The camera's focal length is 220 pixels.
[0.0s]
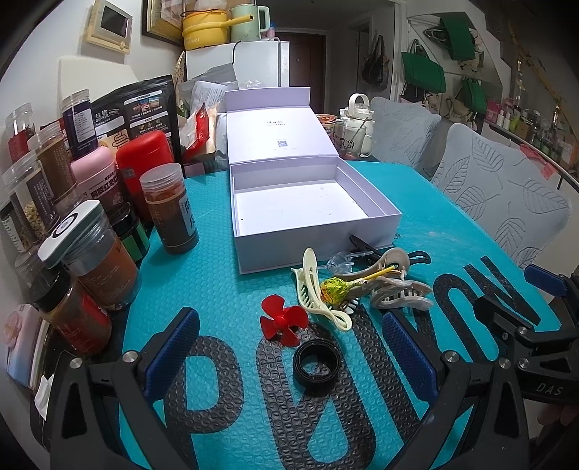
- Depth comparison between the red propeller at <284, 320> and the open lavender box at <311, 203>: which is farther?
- The open lavender box, by depth.
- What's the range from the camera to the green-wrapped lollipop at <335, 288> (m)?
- Approximately 0.205m.
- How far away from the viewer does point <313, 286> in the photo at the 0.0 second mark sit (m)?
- Close to 0.231m.
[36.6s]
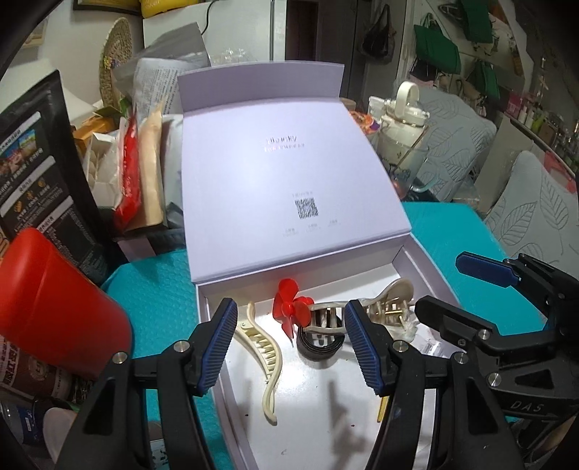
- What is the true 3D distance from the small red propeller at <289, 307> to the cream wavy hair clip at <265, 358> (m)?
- 0.051m
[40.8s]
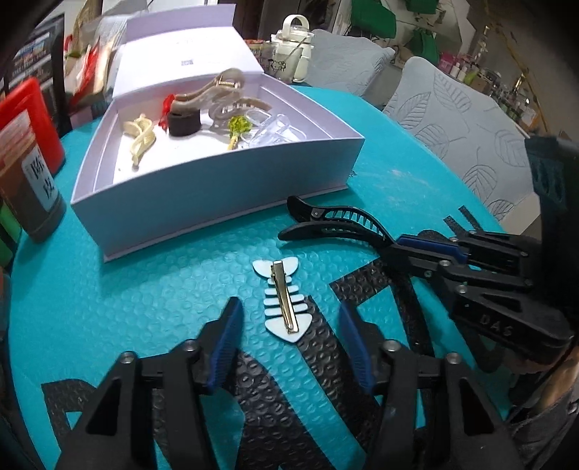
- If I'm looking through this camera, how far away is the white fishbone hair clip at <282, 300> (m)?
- It's 0.127m away.
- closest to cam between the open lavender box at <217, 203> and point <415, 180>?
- The open lavender box at <217, 203>, I think.
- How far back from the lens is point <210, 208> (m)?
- The camera is 0.144m from point <210, 208>.
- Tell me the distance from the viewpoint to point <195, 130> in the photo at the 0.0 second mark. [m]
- Around 0.426m.
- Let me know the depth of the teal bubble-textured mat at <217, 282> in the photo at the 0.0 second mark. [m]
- The depth is 0.258m.
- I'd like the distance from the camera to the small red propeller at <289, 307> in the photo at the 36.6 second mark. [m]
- The small red propeller at <289, 307> in the photo at the 36.6 second mark sits about 0.186m away.
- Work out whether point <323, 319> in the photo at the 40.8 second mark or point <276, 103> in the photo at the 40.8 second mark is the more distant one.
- It would be point <276, 103> in the photo at the 40.8 second mark.
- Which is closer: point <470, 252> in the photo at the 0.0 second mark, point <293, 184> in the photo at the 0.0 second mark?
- point <470, 252> in the photo at the 0.0 second mark
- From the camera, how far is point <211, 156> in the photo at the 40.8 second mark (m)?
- 0.113m, roughly.
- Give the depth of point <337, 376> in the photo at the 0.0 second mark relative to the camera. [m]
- 0.175m.
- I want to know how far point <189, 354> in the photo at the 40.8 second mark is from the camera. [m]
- The depth is 0.070m.
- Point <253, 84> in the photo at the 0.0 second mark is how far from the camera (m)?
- 0.659m or so.
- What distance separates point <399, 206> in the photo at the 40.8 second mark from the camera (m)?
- Approximately 0.210m.
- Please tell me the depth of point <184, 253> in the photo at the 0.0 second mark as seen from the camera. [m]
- Depth: 0.296m.
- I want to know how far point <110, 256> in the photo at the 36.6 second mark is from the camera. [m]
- I'd estimate 0.212m.
